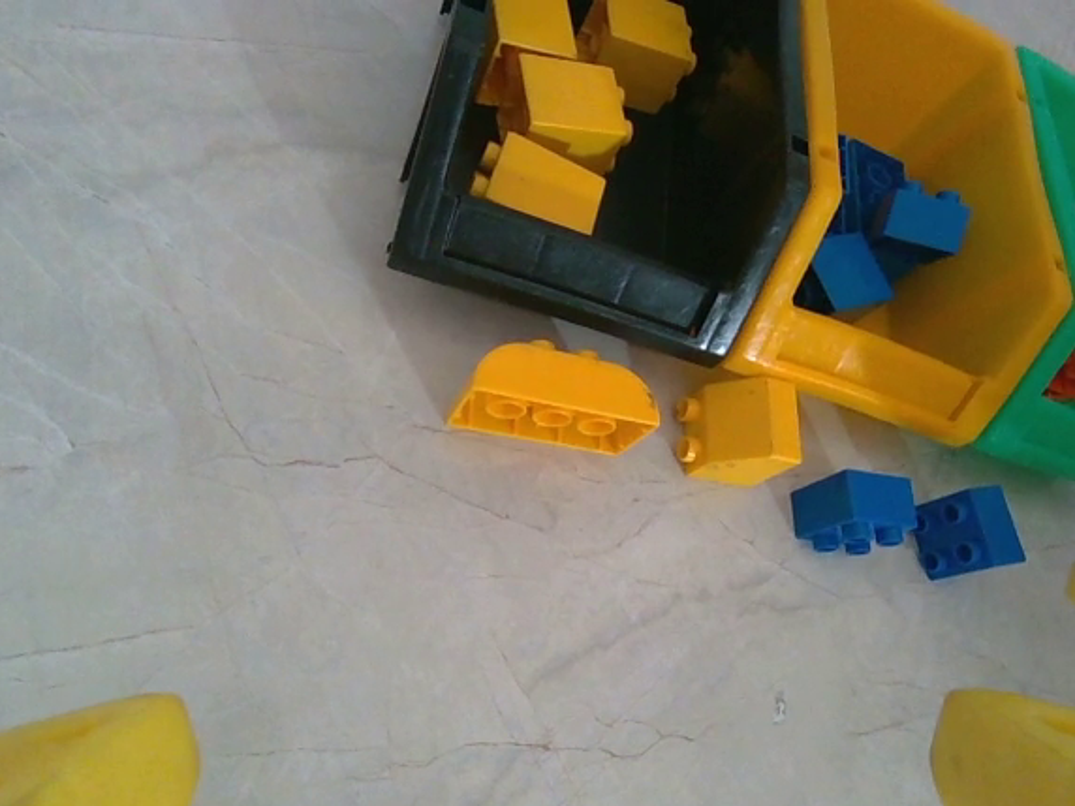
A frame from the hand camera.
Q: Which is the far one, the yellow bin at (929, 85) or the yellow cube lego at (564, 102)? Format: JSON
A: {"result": "yellow bin"}
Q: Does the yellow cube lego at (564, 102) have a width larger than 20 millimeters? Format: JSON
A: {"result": true}
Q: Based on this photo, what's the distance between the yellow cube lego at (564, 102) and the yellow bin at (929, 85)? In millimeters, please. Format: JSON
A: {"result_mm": 181}
